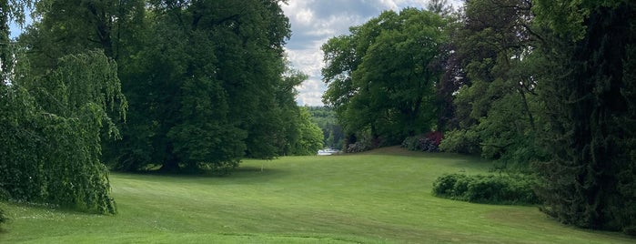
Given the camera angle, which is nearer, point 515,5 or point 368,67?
point 515,5

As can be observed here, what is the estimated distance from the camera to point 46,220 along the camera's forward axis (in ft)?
47.1

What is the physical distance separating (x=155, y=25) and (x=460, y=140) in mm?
20487

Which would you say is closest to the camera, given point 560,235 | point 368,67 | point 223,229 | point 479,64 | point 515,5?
point 223,229

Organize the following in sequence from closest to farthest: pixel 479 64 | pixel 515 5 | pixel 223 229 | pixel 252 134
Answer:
1. pixel 223 229
2. pixel 515 5
3. pixel 479 64
4. pixel 252 134

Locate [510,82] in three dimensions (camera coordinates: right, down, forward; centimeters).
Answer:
(932, -191, 2855)

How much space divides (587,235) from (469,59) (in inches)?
895

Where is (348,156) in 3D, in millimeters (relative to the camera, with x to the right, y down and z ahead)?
(2633, 2905, 50281)

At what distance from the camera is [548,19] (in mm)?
18109

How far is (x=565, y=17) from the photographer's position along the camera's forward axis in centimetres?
1741

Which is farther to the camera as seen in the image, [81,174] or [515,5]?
[515,5]

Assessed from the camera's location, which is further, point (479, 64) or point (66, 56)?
point (479, 64)

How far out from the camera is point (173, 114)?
38.8 metres

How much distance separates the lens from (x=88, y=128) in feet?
53.4

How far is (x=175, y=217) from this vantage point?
54.6 feet

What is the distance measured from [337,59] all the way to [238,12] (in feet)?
84.6

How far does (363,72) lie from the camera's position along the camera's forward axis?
57344 mm

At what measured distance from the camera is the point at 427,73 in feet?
184

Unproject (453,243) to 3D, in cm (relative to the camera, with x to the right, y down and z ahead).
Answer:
(329, 295, 1434)

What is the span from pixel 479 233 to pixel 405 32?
4163cm

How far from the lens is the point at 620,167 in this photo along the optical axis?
1912cm

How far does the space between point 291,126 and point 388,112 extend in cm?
1097

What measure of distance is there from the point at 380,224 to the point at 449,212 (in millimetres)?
6073
